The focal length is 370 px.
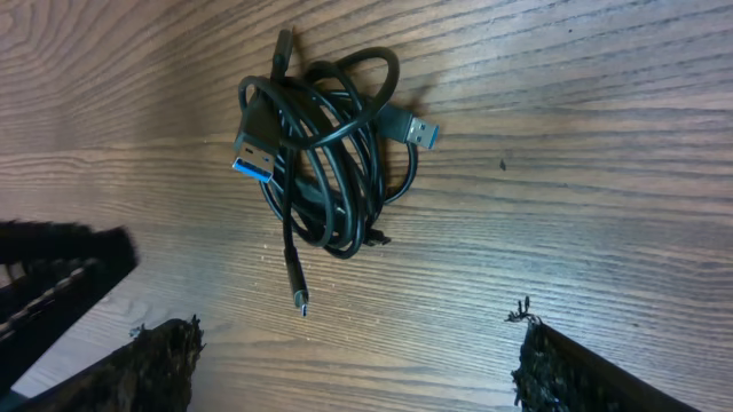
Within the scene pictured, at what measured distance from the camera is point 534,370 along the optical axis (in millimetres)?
90

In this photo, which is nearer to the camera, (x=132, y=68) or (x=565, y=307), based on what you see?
(x=565, y=307)

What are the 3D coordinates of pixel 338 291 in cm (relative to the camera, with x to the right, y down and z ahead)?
(-1.7, 6.1, 25.9)

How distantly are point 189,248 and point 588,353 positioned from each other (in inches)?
12.24

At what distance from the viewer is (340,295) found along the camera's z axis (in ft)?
0.85

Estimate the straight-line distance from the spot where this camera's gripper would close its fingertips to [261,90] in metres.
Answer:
0.13

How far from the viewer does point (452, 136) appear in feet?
0.63

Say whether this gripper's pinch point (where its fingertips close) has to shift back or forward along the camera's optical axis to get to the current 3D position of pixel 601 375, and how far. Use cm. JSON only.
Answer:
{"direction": "back", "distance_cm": 2.8}

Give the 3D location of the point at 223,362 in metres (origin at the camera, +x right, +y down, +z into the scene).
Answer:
(-0.132, 0.150, 0.350)

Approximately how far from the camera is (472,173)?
19.3 cm

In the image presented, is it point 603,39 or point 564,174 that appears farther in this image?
point 564,174

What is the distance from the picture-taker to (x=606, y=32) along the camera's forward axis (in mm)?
151

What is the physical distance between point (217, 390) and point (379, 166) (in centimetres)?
31.5

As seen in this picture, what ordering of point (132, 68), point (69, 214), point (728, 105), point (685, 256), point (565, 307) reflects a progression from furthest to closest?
point (69, 214)
point (132, 68)
point (565, 307)
point (685, 256)
point (728, 105)

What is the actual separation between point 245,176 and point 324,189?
0.12m

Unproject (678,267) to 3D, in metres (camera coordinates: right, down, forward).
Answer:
(0.143, 0.029, 0.167)

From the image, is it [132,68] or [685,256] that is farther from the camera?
[132,68]

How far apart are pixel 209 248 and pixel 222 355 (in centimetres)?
11.4

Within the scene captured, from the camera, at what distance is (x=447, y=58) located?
0.593ft

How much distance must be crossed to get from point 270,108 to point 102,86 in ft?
0.70

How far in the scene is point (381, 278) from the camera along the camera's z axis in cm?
24.0

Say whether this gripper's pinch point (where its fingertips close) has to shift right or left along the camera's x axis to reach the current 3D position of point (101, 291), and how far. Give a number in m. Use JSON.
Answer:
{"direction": "left", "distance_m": 0.102}

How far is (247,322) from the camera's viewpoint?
1.033 feet

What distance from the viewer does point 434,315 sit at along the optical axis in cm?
23.2

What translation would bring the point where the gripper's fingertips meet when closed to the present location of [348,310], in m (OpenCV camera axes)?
(-0.010, 0.040, 0.166)

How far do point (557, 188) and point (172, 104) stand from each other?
0.26 m

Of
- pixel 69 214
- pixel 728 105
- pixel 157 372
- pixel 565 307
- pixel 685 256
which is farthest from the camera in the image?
pixel 69 214
